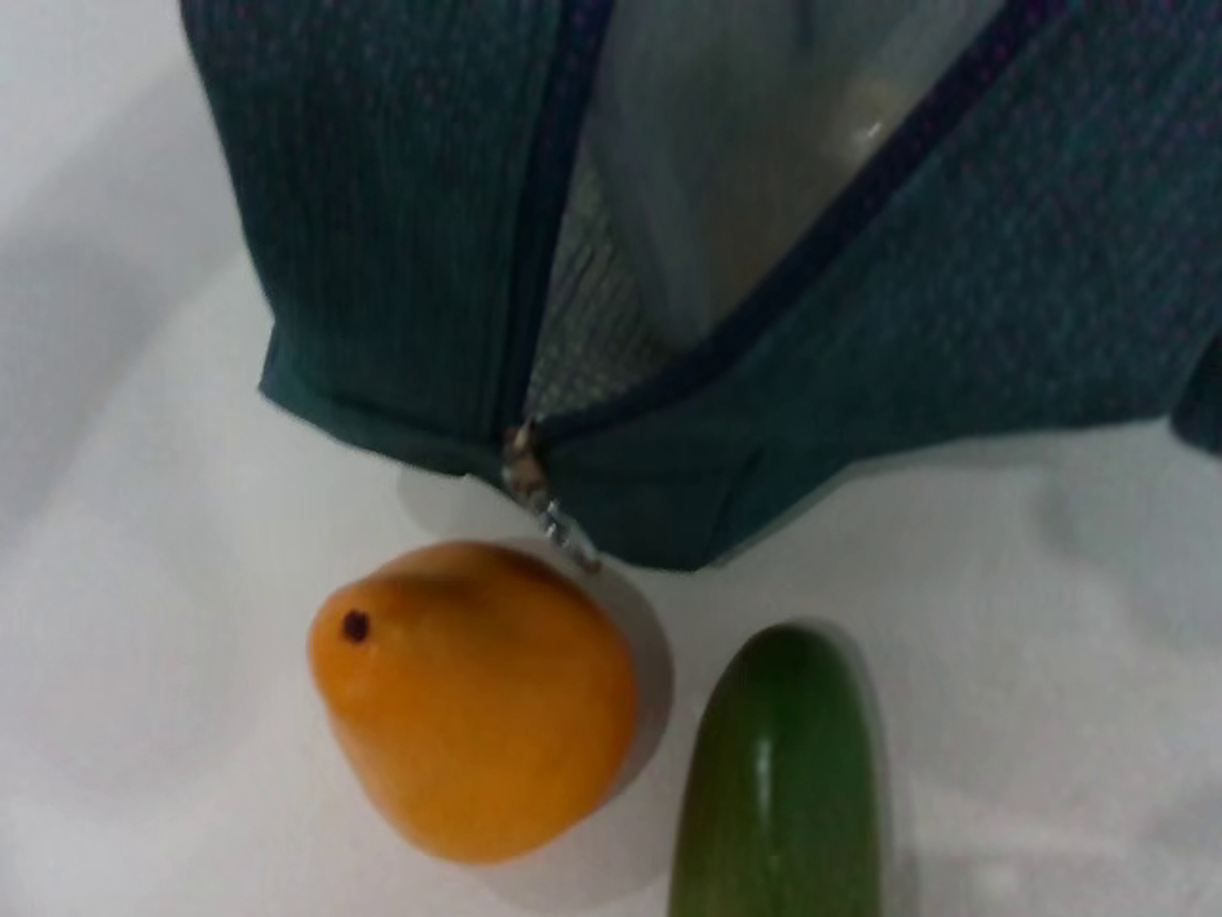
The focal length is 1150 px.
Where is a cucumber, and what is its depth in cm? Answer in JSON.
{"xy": [778, 830], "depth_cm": 25.5}
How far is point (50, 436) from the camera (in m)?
0.36
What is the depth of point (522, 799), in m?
0.26
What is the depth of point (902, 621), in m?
0.32
